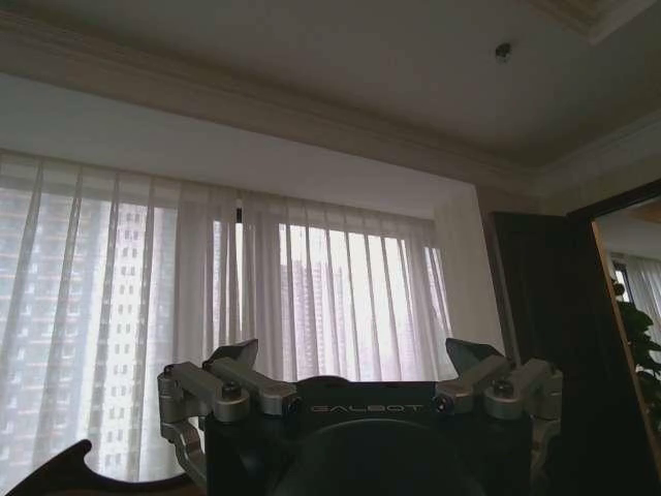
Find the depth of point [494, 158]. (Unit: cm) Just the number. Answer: 279.7
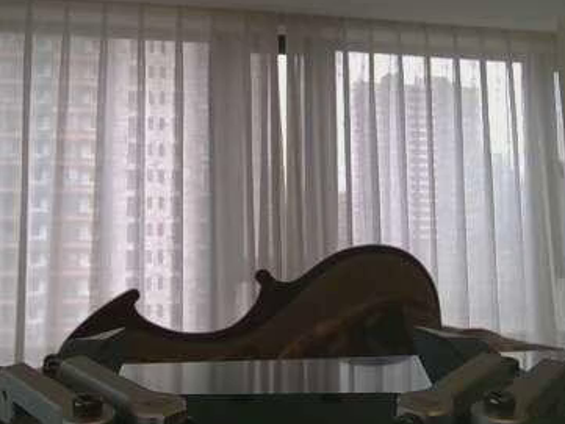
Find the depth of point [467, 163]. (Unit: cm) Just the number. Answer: 353.3
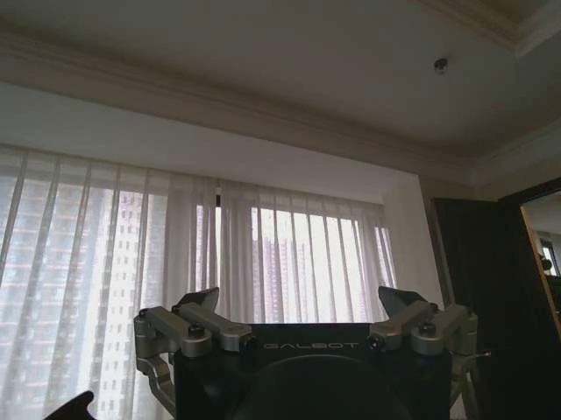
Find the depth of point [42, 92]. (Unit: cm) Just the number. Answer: 159.7
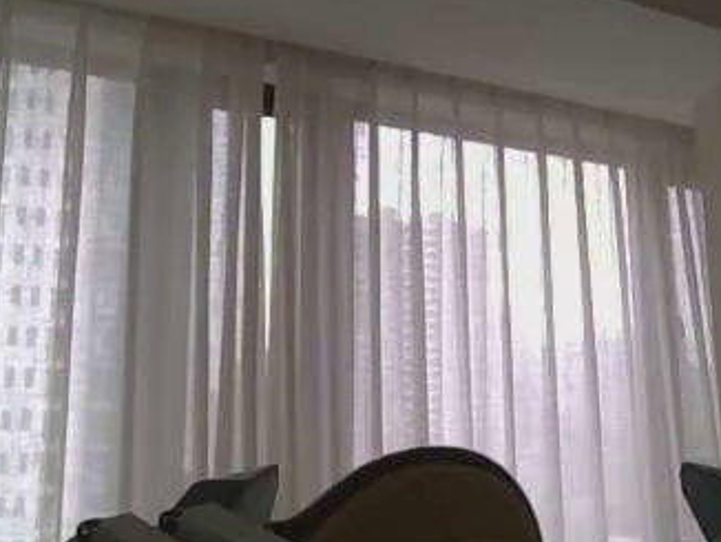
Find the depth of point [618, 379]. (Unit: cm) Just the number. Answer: 308.5
